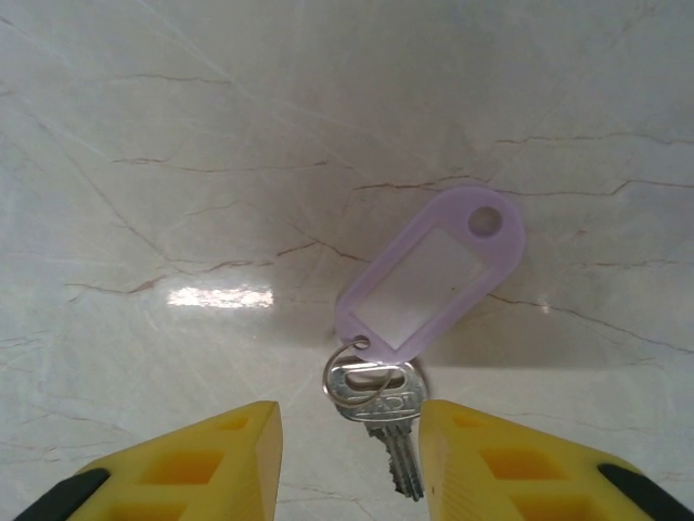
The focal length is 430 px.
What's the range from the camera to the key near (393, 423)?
113 mm.
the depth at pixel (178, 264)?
102 mm.
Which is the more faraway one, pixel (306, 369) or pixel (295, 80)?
Pixel (306, 369).
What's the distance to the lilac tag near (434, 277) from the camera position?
93 mm.
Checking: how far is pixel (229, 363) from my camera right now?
113 mm.
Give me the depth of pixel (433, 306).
96 mm.
